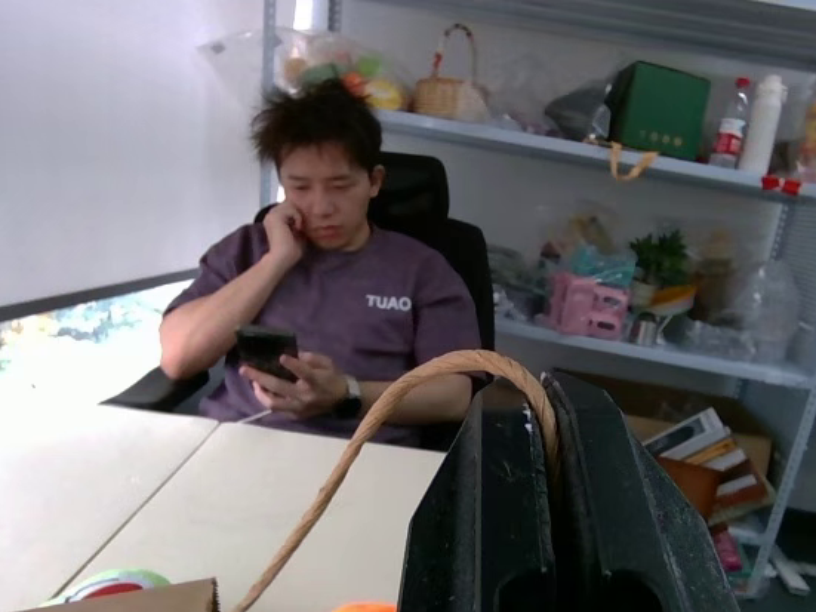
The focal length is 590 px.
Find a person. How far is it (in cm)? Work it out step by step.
Pixel: (332, 297)
Endpoints: (160, 344), (379, 228)
Size in pixels = sqrt((379 - 160)**2 + (344 - 228)**2) = 248 px
Physical size ~ 42.3 cm
Distance from the camera = focal length * physical size / size in pixels = 590 * 42.3 / 248 = 100.6 cm
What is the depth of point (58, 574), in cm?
38.2
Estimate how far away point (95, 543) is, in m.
0.418
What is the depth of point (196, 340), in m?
0.954
